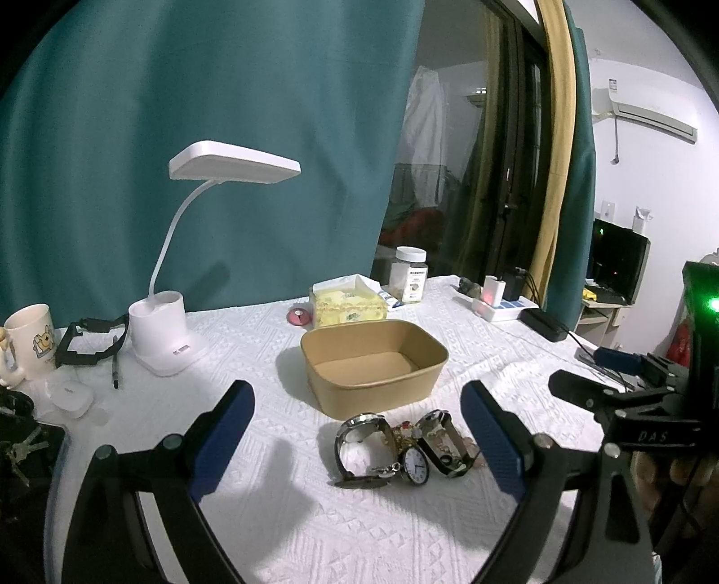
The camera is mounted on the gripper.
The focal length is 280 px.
How is the white desk lamp positioned relative to the camera? Give its x, y, z in centimeters, where the axes are x right, y down, z forward.
(-25.9, 2.7, 29.8)
Please provide the camera-relative position of the silver-cased wristwatch as an (x, y, z) triple in centimeters, using the convention x right, y down, z forward.
(0.3, 11.9, 24.4)
What is the camera-relative position of the small round pocket watch, in centimeters, with the axes x right, y down, z forward?
(5.3, 14.3, 21.4)
Give the 3D coordinates of the white-capped jar relative to the camera origin, in centimeters, with the axis convention x right, y down, z forward.
(10.9, -6.5, 55.8)
What are the camera-frame x, y, z coordinates of the yellow tissue pack, in centimeters? The axes are x right, y down, z forward.
(-1.2, -0.4, 43.7)
